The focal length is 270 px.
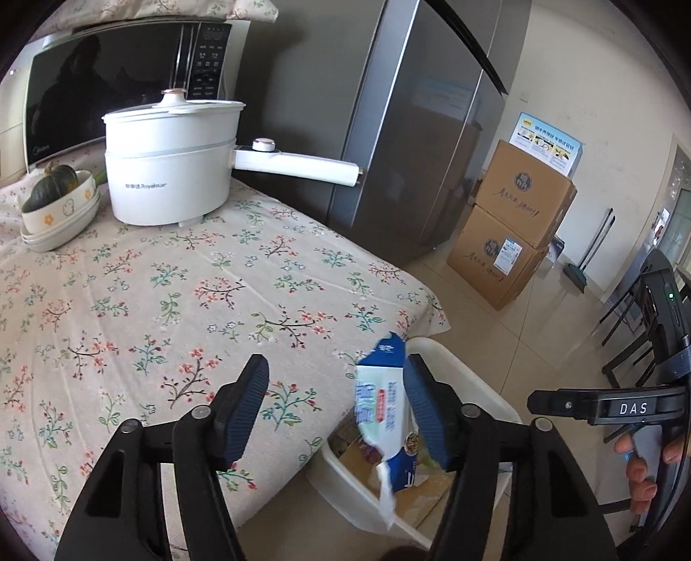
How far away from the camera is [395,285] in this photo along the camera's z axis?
0.349 meters

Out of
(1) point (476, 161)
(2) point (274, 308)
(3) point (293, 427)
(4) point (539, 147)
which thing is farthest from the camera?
(1) point (476, 161)

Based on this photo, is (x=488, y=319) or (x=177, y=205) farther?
(x=488, y=319)

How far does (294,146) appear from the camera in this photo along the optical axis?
56.2 cm

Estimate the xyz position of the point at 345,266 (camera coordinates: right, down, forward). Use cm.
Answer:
(1.0, -3.4, 35.6)

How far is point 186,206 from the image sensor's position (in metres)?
0.322

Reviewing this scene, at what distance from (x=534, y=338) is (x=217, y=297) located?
48.60 inches

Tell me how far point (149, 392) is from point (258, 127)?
2.307 ft

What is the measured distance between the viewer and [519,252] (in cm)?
84.2

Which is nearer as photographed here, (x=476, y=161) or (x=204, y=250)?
(x=204, y=250)

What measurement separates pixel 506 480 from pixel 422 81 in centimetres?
68.6

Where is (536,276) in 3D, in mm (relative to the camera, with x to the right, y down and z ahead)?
(1355, -100, 1443)

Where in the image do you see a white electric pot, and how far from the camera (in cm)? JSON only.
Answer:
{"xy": [167, 165], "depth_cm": 26.4}

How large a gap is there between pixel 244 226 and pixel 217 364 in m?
0.238

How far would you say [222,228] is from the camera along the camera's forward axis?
358mm

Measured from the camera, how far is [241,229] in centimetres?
36.7

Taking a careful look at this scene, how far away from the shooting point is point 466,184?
976mm

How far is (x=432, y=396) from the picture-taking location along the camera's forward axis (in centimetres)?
8.1

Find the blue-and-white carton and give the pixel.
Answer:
(385,414)
